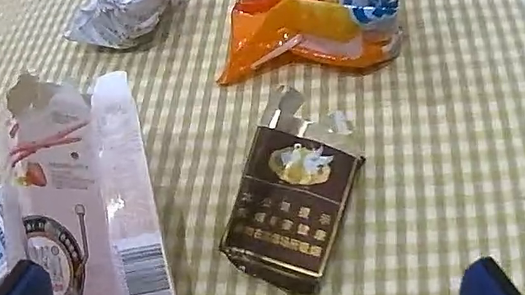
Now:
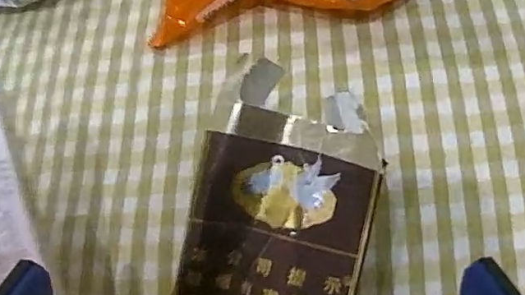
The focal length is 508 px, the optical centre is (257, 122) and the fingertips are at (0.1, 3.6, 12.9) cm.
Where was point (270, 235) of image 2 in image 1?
[289, 188]
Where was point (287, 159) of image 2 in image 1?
[302, 146]
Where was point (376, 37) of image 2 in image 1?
[367, 85]
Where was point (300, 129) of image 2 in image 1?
[311, 129]
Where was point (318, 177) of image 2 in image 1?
[320, 156]
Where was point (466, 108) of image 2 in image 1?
[421, 131]
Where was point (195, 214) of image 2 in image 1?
[247, 174]
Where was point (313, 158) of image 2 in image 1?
[318, 146]
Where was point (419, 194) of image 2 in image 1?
[385, 180]
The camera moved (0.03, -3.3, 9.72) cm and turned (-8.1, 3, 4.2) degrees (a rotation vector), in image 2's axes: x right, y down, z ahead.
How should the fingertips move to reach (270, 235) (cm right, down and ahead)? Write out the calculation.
Same point in image 1: (289, 188)
Lens distortion: small
Corrected for the turn = (289, 188) rotated by (8.1, -3, -4.2) degrees = (264, 114)
Disparity in y = 114 - 235 = -121 px
Pixels from centre = 114 - 122 = -8 px
Depth = (focal length * move down - pixels from centre * move ahead) / disparity = (508 * (-3.3) - (-8) * 9.72) / (-121) = (-1676.4 - (-77.76)) / (-121) = -1598.64 / (-121) = 13.2 cm
Right of the camera = (x - centre x) * depth / focal length = (270 - 257) * 13.2 / 508 = 0.3 cm
Down from the camera = (y - centre y) * depth / focal length = (235 - 122) * 13.2 / 508 = 2.9 cm
From the fingertips = (right, down, depth) - fingertips = (0.3, 2.9, 13.2) - (0.1, 3.6, 12.9) = (0.2, -0.7, 0.3) cm
Would the fingertips close on that exact spot? yes
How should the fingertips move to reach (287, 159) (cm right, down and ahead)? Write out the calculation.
Same point in image 1: (302, 146)
Lens distortion: small
Corrected for the turn = (302, 146) rotated by (8.1, -3, -4.2) degrees = (274, 72)
Disparity in y = 72 - 159 = -87 px
Pixels from centre = 72 - 122 = -50 px
Depth = (focal length * move down - pixels from centre * move ahead) / disparity = (508 * (-3.3) - (-50) * 9.72) / (-87) = (-1676.4 - (-486)) / (-87) = -1190.4 / (-87) = 13.7 cm
Right of the camera = (x - centre x) * depth / focal length = (287 - 257) * 13.7 / 508 = 0.8 cm
Down from the camera = (y - centre y) * depth / focal length = (159 - 122) * 13.7 / 508 = 1.0 cm
From the fingertips = (right, down, depth) - fingertips = (0.8, 1.0, 13.7) - (0.1, 3.6, 12.9) = (0.7, -2.6, 0.8) cm
Would the fingertips close on that exact spot? no
